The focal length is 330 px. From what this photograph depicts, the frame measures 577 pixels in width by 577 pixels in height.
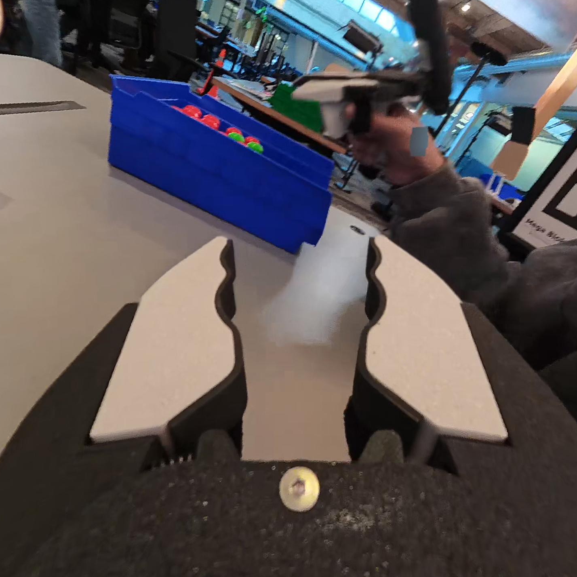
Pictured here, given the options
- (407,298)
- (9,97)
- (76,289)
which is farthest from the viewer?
(9,97)

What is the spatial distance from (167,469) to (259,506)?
1.6 centimetres

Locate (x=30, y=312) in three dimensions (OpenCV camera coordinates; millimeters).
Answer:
(-164, 13, 218)

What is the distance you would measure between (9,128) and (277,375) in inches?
16.22

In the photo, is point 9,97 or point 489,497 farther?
point 9,97

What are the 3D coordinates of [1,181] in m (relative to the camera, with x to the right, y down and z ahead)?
(-0.257, -0.099, 0.300)

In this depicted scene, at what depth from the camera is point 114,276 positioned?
27.1 centimetres

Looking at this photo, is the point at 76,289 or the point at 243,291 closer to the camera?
the point at 76,289

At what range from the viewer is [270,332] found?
30.1 cm

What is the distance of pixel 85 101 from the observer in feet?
1.77

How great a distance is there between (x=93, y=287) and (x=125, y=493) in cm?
23.9

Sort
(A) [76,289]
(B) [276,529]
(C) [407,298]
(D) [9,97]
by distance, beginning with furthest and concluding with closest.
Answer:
(D) [9,97] > (A) [76,289] > (C) [407,298] > (B) [276,529]

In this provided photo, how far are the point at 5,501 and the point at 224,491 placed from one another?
3.5cm

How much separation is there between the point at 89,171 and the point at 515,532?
45.3cm

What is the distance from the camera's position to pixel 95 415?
0.220 feet

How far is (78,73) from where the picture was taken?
2903 millimetres

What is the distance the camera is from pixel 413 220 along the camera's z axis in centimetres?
38.7

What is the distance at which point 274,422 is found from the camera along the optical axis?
0.23 m

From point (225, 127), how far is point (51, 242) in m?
0.37

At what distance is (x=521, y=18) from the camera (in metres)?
3.08

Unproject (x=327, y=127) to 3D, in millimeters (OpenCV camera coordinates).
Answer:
(47, -187, 359)

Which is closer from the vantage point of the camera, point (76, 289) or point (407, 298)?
point (407, 298)

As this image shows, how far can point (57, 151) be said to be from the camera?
1.249 ft
